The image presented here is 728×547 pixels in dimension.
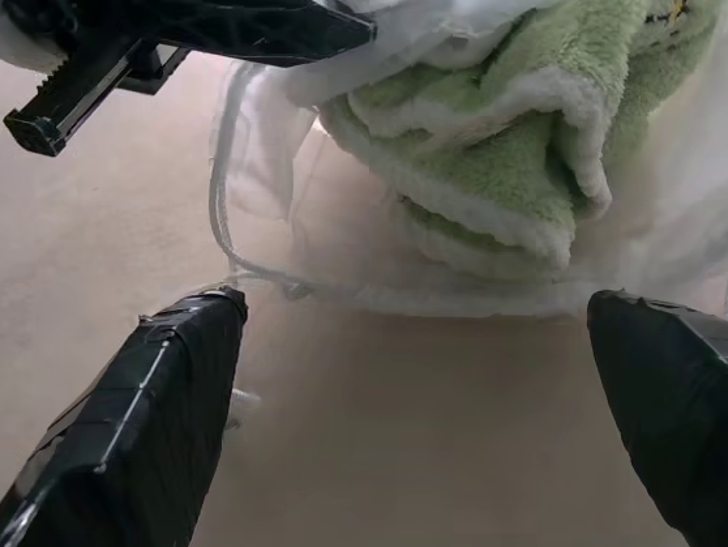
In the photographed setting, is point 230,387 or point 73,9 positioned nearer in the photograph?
point 230,387

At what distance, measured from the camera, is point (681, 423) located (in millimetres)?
70

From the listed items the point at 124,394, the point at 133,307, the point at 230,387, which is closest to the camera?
the point at 124,394

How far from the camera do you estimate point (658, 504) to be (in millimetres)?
75

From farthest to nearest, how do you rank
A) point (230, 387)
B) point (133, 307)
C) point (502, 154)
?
1. point (133, 307)
2. point (502, 154)
3. point (230, 387)

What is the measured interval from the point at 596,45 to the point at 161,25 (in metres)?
0.104

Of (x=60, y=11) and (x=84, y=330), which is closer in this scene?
(x=60, y=11)

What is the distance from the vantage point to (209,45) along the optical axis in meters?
0.130

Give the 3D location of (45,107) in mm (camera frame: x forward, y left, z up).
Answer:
(116, 73, 38)

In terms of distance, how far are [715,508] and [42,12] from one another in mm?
172

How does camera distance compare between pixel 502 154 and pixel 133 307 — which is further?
pixel 133 307

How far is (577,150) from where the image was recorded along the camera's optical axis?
12.1cm

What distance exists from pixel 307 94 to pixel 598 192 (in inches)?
3.27

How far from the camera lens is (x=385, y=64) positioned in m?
0.128

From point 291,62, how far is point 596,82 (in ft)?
0.237

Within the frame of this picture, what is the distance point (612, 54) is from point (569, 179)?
3.4cm

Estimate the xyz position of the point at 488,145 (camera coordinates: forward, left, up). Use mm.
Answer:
(130, -32, 32)

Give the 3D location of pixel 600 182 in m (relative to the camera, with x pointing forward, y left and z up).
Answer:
(0.129, -0.059, 0.023)

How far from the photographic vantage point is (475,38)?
0.116 metres

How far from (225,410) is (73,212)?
23.3 cm

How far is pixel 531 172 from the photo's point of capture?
0.127 meters

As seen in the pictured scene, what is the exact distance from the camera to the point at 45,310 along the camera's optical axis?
0.232 metres

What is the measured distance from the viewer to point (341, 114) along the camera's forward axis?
0.496 ft
